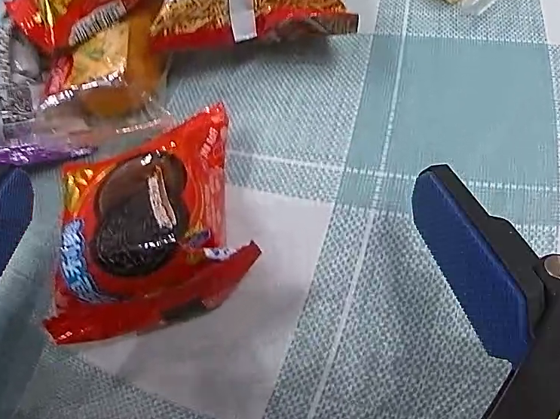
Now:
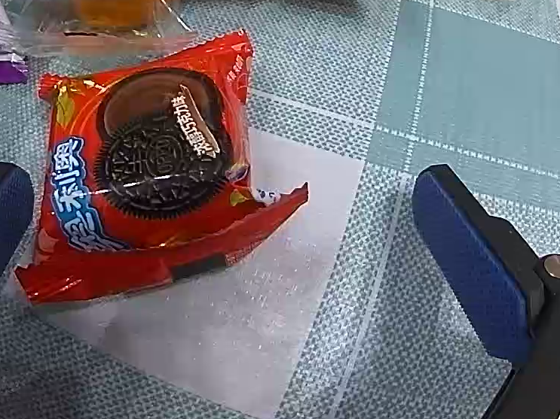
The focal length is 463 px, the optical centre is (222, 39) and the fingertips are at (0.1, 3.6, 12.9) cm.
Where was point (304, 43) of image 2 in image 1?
[281, 98]
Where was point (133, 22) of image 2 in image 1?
[124, 113]
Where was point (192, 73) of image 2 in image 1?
[165, 154]
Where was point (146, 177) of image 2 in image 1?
[123, 247]
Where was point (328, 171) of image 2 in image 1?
[300, 216]
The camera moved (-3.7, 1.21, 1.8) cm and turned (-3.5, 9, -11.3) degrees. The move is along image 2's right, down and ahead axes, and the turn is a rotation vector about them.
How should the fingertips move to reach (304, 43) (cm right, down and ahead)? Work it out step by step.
In image 1: (281, 98)
Lens distortion: small
Corrected for the turn = (281, 98) rotated by (3.5, -9, 11.3) degrees = (198, 72)
Disparity in x = 198 - 304 = -106 px
Pixels from centre = 198 - 222 = -24 px
Depth = (focal length * move right - pixels from centre * move ahead) / disparity = (463 * (-3.7) - (-24) * 1.8) / (-106) = (-1713.1 - (-43.2)) / (-106) = -1669.9 / (-106) = 15.8 cm
Right of the camera = (x - centre x) * depth / focal length = (304 - 222) * 15.8 / 463 = 2.8 cm
Down from the camera = (y - centre y) * depth / focal length = (43 - 39) * 15.8 / 463 = 0.1 cm
Offset = (right, down, depth) - fingertips = (2.8, 0.1, 15.8) - (0.1, 3.6, 12.9) = (2.7, -3.5, 2.9) cm
Would closing now pinch that exact spot? no
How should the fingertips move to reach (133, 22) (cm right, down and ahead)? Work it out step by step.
In image 1: (124, 113)
Lens distortion: small
Corrected for the turn = (124, 113) rotated by (3.5, -9, 11.3) degrees = (36, 58)
Disparity in x = 36 - 133 = -97 px
Pixels from centre = 36 - 222 = -186 px
Depth = (focal length * move right - pixels from centre * move ahead) / disparity = (463 * (-3.7) - (-186) * 1.8) / (-97) = (-1713.1 - (-334.8)) / (-97) = -1378.3 / (-97) = 14.2 cm
Right of the camera = (x - centre x) * depth / focal length = (133 - 222) * 14.2 / 463 = -2.7 cm
Down from the camera = (y - centre y) * depth / focal length = (22 - 39) * 14.2 / 463 = -0.5 cm
Offset = (right, down, depth) - fingertips = (-2.7, -0.5, 14.2) - (0.1, 3.6, 12.9) = (-2.8, -4.1, 1.3) cm
Would closing now pinch that exact spot? no
